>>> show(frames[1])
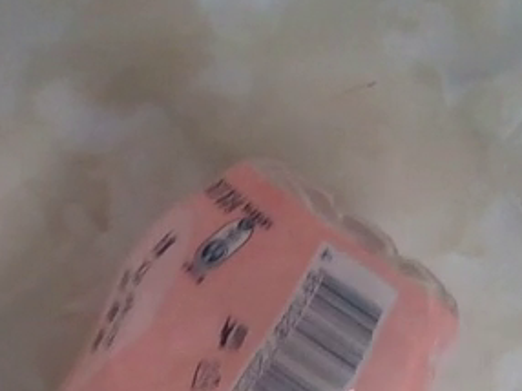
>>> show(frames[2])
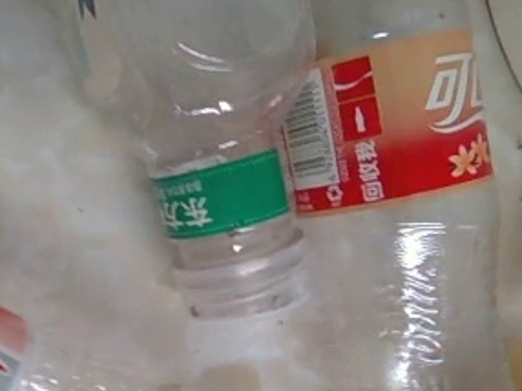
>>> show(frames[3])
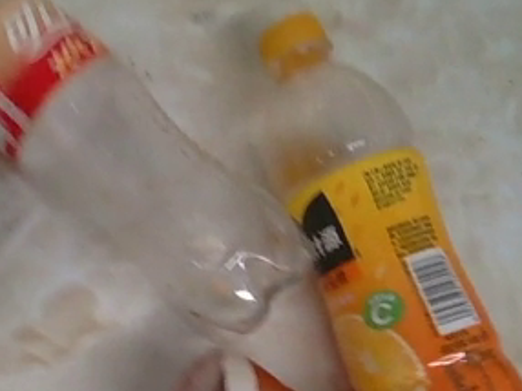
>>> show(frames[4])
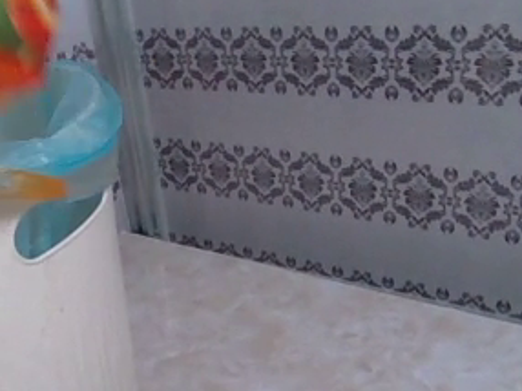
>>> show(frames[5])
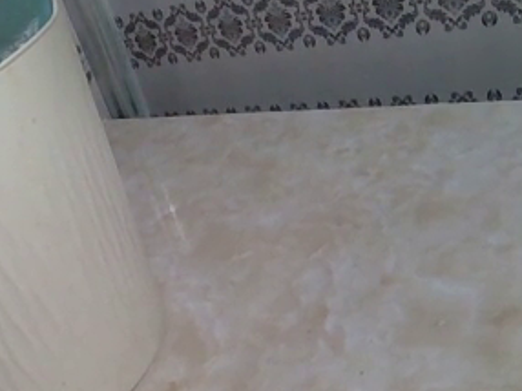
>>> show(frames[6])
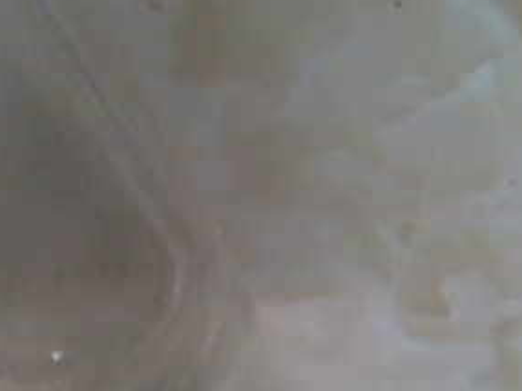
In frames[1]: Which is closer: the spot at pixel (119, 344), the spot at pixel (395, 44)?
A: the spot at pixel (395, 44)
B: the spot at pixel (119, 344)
B

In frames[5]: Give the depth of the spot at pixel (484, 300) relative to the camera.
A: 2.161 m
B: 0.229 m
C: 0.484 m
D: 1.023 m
C

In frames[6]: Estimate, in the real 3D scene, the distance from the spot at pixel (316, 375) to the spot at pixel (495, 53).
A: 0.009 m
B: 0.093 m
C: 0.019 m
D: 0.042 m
B

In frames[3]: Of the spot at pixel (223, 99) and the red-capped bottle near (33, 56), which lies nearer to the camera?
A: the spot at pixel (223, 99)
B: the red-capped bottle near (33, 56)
B

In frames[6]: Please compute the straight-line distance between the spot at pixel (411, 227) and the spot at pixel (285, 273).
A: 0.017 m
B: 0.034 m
B

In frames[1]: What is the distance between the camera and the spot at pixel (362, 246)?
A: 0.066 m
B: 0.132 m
B

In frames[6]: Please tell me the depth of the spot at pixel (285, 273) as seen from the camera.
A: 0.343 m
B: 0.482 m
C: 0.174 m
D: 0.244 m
C

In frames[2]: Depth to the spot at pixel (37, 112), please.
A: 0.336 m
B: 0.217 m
B

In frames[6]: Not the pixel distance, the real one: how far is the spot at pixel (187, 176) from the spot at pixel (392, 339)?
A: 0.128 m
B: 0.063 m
B

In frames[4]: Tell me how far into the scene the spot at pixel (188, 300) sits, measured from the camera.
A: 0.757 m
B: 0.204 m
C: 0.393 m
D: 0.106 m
A

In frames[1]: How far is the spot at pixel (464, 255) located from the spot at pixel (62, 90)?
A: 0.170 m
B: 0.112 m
B

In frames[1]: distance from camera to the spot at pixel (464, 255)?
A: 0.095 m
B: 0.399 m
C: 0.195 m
C

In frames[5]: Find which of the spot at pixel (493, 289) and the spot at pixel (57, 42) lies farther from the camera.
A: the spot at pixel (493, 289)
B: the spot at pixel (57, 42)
A

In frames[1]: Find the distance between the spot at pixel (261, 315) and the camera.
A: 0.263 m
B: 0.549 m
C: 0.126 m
C

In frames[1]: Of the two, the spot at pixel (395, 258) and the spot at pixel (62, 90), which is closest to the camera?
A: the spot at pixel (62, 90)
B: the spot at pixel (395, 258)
B

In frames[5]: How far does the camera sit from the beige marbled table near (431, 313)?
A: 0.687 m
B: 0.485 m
B

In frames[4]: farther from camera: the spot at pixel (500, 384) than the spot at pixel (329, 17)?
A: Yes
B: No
B

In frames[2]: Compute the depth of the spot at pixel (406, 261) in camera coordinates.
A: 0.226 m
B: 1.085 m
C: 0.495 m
A

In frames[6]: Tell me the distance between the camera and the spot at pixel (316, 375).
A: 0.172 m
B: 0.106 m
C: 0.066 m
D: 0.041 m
A

